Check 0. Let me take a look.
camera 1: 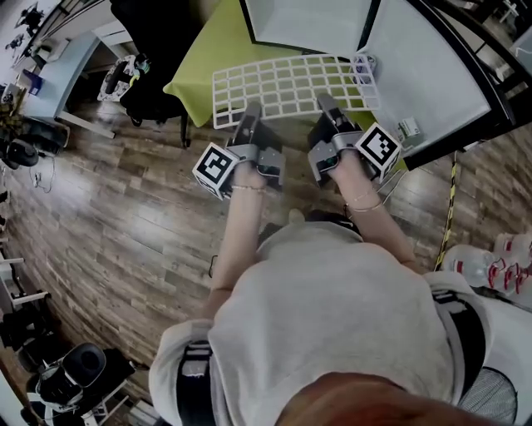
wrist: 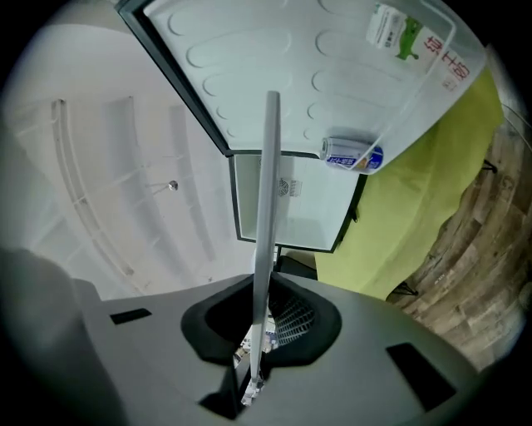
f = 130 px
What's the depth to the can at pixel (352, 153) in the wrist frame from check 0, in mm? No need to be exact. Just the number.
211
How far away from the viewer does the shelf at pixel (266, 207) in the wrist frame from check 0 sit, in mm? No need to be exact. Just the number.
79
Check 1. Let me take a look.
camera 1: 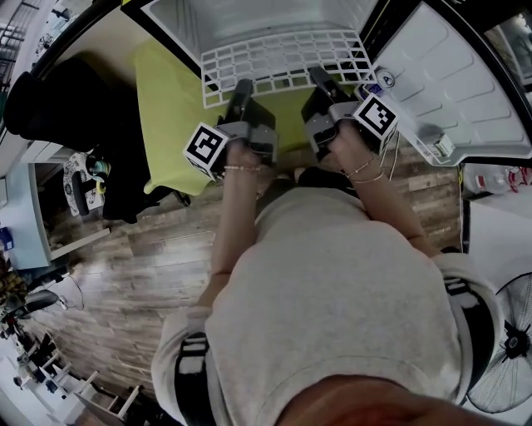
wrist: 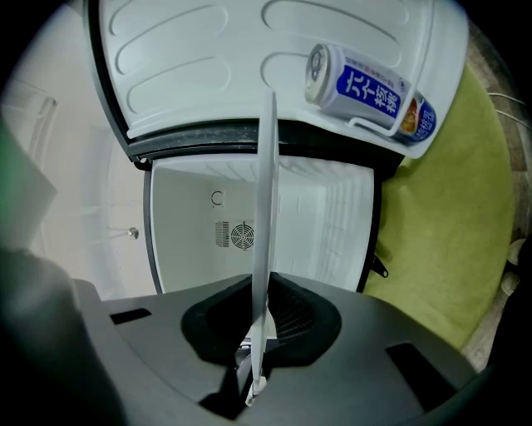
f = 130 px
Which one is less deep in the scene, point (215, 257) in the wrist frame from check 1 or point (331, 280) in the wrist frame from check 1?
point (331, 280) in the wrist frame from check 1
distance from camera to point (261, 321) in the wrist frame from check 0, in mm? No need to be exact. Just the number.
86
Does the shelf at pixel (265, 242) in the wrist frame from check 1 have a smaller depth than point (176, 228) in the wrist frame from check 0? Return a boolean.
true
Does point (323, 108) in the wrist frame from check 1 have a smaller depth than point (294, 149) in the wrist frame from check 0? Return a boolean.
true
